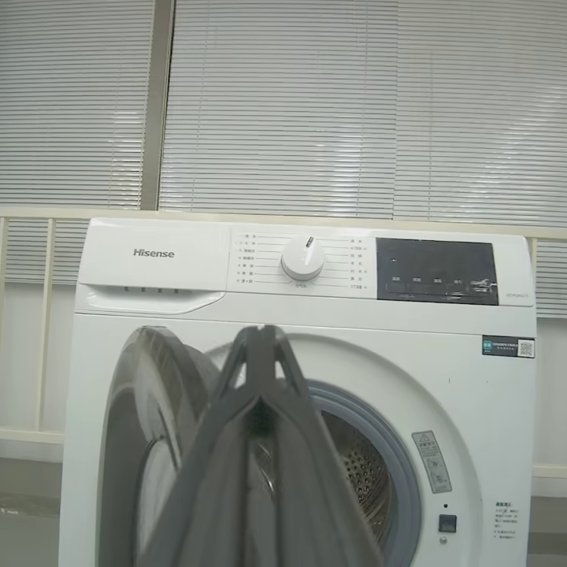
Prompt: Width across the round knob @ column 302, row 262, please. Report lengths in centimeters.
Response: It measures about 5.2 cm.

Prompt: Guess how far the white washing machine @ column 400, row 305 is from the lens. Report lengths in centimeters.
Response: 48.1 cm or so.

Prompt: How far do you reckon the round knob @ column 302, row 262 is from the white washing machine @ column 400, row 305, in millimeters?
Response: Best guess: 135 mm.

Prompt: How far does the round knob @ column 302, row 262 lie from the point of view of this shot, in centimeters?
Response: 47.5 cm or so.

